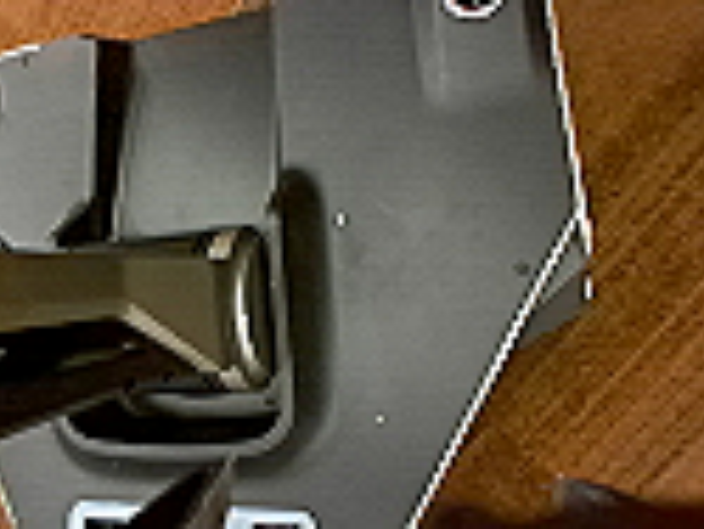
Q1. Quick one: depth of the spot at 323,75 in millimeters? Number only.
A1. 437

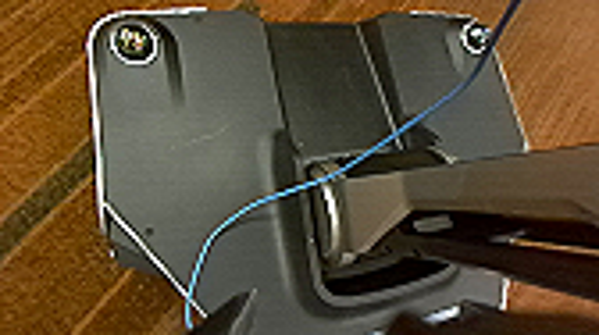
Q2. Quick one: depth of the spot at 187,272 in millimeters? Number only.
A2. 370

